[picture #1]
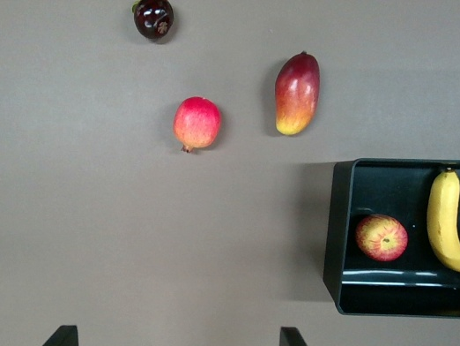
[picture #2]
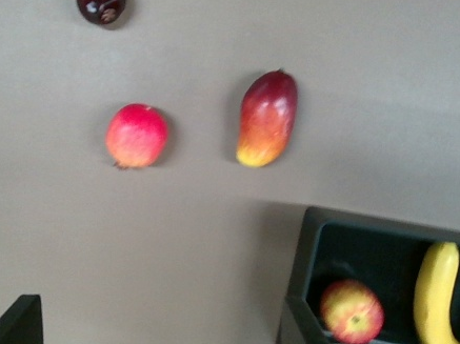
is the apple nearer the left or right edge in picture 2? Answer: Right.
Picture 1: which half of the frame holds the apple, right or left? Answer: Right.
